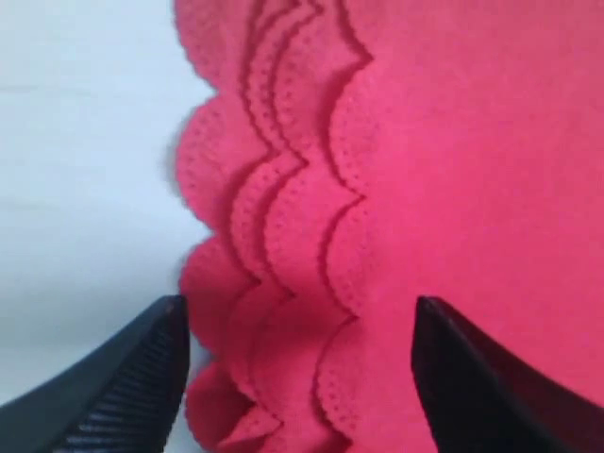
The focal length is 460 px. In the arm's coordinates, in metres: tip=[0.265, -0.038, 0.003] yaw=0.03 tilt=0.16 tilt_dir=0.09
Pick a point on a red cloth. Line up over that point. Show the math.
Red cloth: at (389, 151)
Where the gripper would land: (301, 309)
Gap right in the picture ≈ 0.024 m
Gap up in the picture ≈ 0.042 m
Picture right, in the arm's axes = (cos(yaw), sin(yaw)) = (cos(0.03), sin(0.03)) = (1.000, 0.030)
Picture up, in the arm's axes = (-sin(yaw), cos(yaw)) = (-0.030, 1.000)
Move = gap right * picture right + gap up * picture up = 0.024 * (1.000, 0.030) + 0.042 * (-0.030, 1.000) = (0.023, 0.043) m
Goal = tip + move = (0.265, -0.038) + (0.023, 0.043) = (0.288, 0.005) m
Length of the move = sqrt(0.023^2 + 0.043^2) = 0.049 m
Lined up before moving (within 0.02 m)? 0.049 >= 0.02, so no
